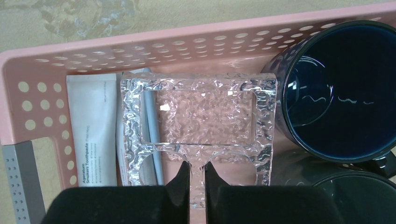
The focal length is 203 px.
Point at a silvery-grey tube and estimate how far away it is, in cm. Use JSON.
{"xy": [91, 131], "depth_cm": 18.8}
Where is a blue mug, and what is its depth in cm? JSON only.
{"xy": [336, 93], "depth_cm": 19.3}
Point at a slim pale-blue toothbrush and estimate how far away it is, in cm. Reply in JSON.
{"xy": [157, 164], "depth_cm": 20.5}
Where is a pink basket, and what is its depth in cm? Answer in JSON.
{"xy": [187, 41], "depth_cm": 14.2}
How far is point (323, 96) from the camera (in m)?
0.200
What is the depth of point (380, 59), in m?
0.137
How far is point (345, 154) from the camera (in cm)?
13.6
